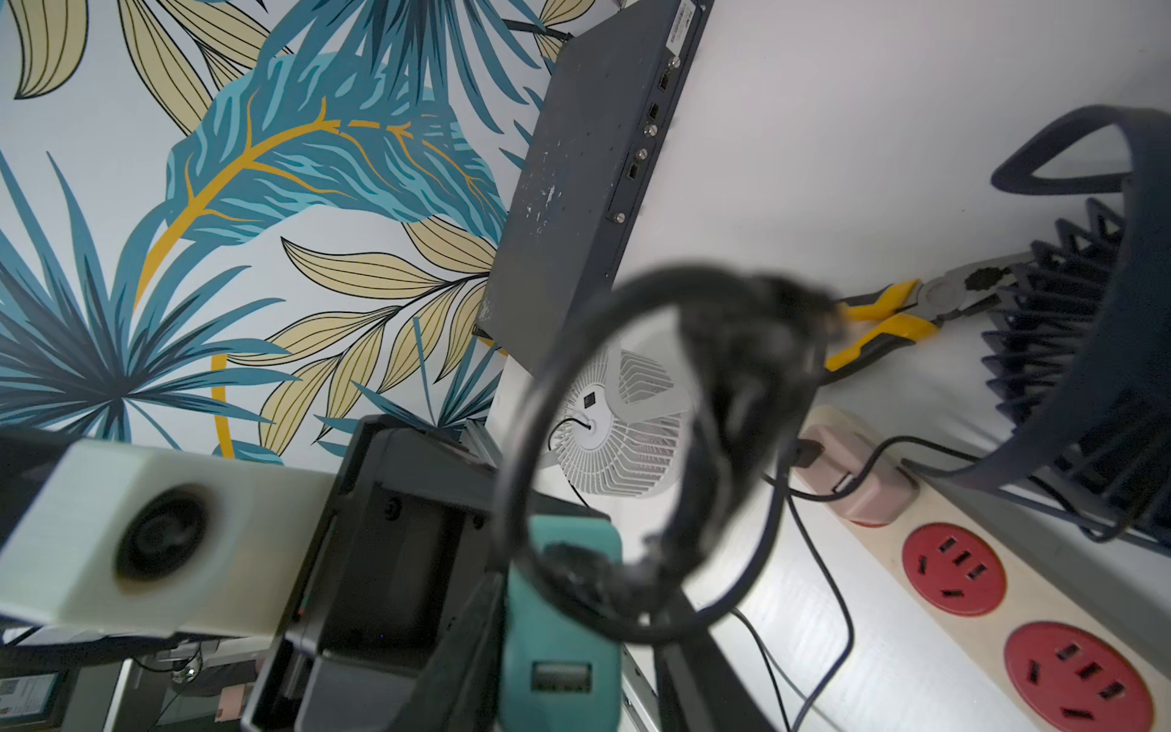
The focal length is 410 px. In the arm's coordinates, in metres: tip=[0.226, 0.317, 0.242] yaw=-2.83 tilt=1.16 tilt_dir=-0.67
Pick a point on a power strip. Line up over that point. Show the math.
Power strip: pixel (1059, 682)
Where the gripper would land: (889, 574)
Offset right in the picture ≈ 0.048 m
Offset up in the picture ≈ -0.033 m
Picture right, in the arm's axes = (cos(yaw), sin(yaw)) = (cos(-2.83), sin(-2.83)) = (-0.952, -0.307)
Picture up, in the arm's axes = (-sin(yaw), cos(yaw)) = (0.307, -0.952)
Move = offset right × picture right + offset up × picture up = 0.048 × (-0.952, -0.307) + (-0.033) × (0.307, -0.952) = (-0.056, 0.017) m
Target = tip + move = (0.226, 0.317) + (-0.056, 0.017) = (0.170, 0.334) m
Distance to move = √((-0.056)² + 0.017²) = 0.059 m
Already lined up (within 0.02 m)? 0.059 ≥ 0.02, so no
